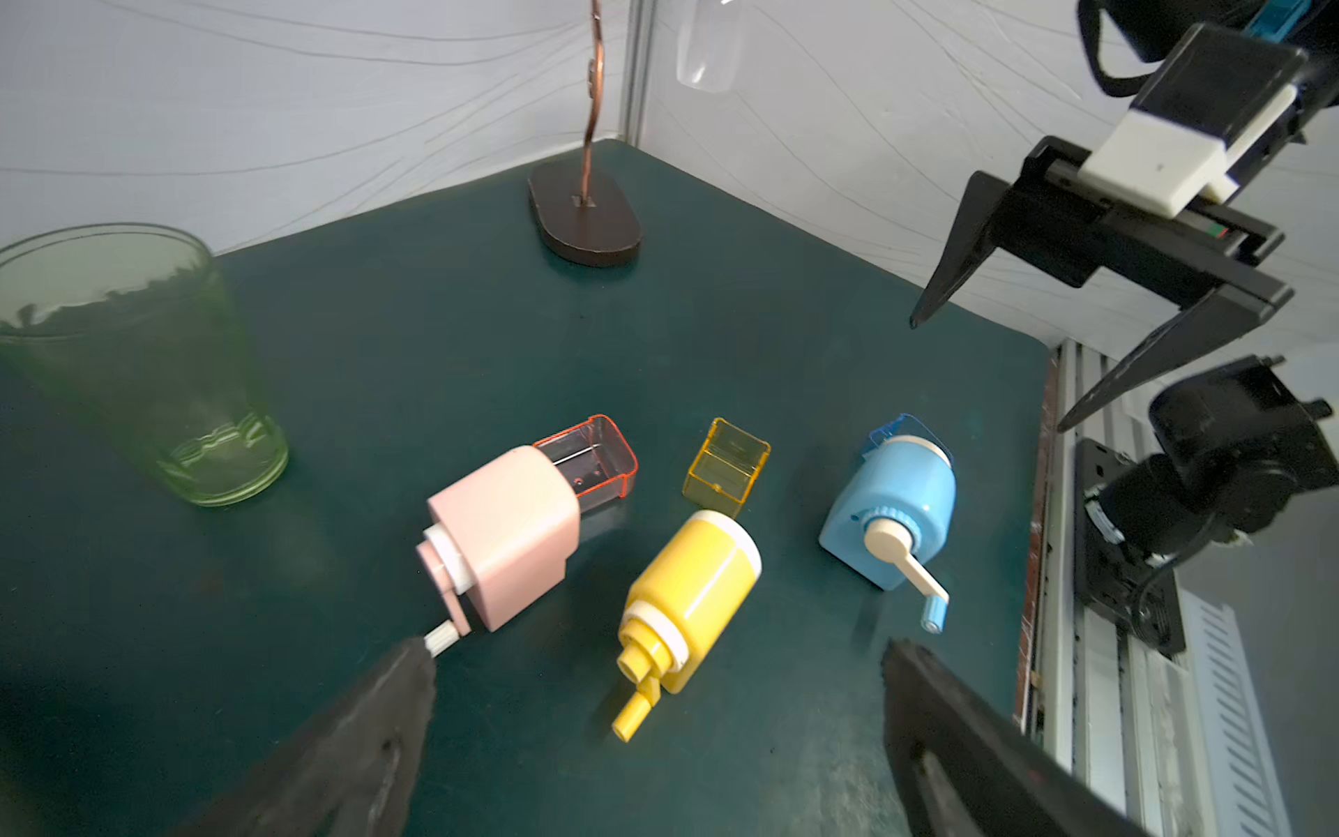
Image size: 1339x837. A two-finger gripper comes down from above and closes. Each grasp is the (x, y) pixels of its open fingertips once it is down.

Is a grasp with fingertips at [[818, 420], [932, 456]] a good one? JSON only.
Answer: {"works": false, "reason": "slips"}

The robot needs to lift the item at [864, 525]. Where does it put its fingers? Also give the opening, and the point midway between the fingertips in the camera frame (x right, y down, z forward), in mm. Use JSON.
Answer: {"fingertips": [[827, 497], [955, 528]], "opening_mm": 88, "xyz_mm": [152, 67, 310]}

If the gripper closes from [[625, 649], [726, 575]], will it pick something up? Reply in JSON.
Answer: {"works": false, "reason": "too_narrow"}

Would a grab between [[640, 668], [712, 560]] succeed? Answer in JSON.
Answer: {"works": false, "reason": "too_narrow"}

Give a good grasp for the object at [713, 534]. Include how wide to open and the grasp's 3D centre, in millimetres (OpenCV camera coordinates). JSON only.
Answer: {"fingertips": [[630, 564], [732, 659]], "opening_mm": 67, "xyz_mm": [9, 99, 242]}

